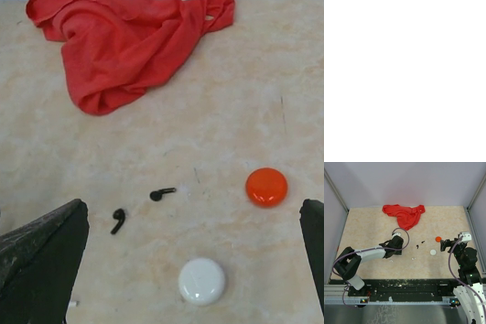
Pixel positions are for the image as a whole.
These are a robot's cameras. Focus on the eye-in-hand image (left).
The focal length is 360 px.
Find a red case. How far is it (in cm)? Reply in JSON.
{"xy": [266, 187], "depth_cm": 41.6}
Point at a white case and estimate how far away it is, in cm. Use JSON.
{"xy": [202, 281], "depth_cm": 36.7}
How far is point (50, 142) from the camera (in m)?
0.525
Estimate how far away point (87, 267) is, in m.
0.414
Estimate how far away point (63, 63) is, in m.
0.573
